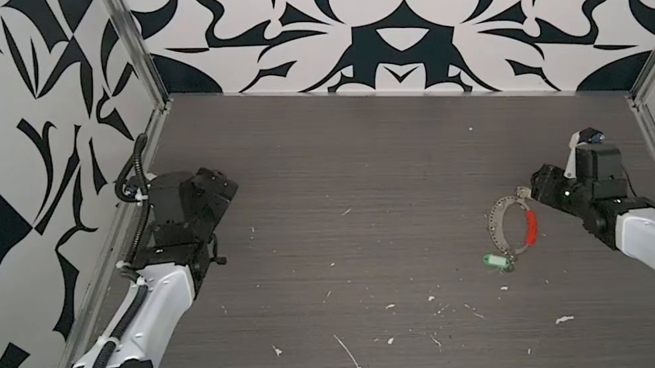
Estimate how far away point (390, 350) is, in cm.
85.5
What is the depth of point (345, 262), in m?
0.96
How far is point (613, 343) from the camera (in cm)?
85.8
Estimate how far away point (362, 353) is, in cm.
85.1
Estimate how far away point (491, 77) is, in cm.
125.2
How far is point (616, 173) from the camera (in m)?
0.72
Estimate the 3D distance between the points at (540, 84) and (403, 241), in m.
0.56
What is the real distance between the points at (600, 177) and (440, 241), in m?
0.35
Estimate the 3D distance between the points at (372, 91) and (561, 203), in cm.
59.7
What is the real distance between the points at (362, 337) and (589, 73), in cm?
82.8
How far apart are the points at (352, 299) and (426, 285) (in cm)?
13.8
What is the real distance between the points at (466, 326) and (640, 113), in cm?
74.4
